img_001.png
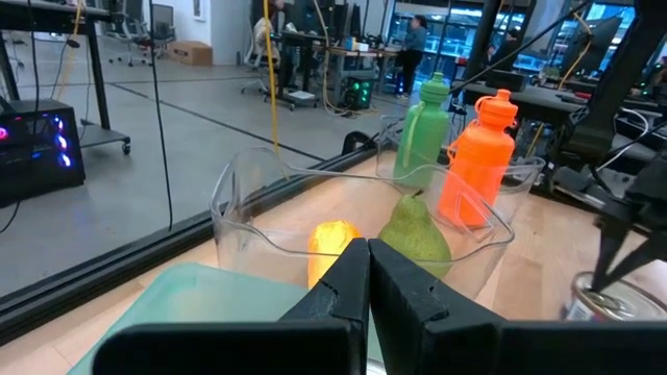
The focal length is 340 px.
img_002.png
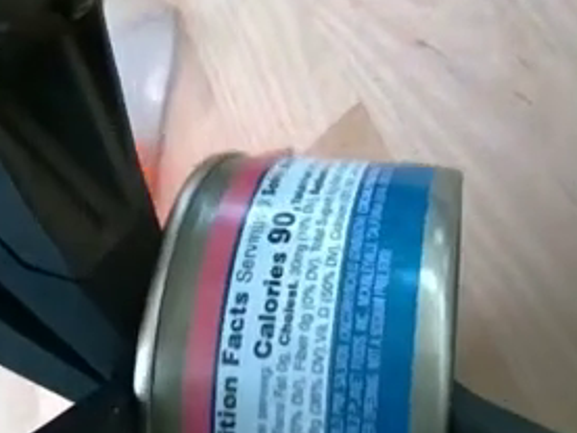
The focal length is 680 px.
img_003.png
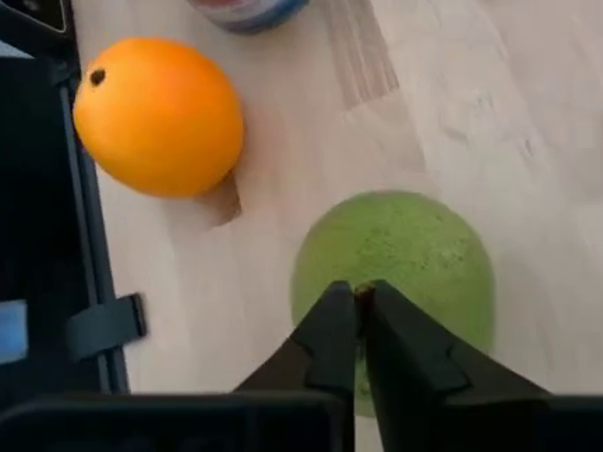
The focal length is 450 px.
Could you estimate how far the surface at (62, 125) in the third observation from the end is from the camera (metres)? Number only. 1.90
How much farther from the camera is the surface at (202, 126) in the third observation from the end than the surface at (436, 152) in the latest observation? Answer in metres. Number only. 3.07
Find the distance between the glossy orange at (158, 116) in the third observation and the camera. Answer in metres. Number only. 0.19
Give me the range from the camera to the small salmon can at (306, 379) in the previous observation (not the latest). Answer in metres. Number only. 0.09
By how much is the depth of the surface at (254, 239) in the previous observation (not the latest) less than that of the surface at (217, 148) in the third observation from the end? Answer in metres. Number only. 2.73
